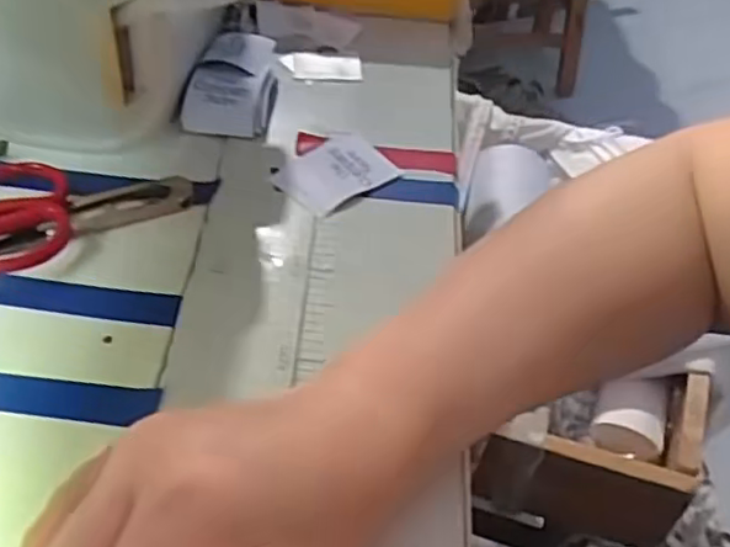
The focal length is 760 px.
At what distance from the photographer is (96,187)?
36.3cm

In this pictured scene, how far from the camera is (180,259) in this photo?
1.095 ft

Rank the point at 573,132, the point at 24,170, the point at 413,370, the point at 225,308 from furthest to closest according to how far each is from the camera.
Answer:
the point at 573,132 → the point at 24,170 → the point at 225,308 → the point at 413,370

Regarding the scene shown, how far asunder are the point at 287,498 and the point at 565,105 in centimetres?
177.2

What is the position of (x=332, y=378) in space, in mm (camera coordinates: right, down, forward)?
(-11, 34, 246)

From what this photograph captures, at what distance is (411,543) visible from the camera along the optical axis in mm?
252

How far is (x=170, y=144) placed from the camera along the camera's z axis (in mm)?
391

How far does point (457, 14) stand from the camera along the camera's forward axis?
1.621ft

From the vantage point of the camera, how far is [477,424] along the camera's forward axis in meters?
0.262

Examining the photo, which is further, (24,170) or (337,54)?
(337,54)

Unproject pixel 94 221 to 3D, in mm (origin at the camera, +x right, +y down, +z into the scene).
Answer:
(-124, -24, 341)

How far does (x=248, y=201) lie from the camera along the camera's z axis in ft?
1.196

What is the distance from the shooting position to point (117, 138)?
0.375m

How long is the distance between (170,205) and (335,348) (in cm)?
11.1

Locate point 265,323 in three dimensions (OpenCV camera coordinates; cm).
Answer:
(-4.2, 2.1, 31.7)

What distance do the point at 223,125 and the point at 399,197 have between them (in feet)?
0.331

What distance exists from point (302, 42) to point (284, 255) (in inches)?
7.11

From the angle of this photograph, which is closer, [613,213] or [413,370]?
[413,370]

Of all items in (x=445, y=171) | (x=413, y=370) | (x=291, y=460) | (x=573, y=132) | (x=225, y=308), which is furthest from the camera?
(x=573, y=132)

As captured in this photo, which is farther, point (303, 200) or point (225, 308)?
point (303, 200)

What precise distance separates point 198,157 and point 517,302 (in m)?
0.184

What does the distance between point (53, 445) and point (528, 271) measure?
19.3 centimetres

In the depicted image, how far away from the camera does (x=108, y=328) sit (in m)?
0.308
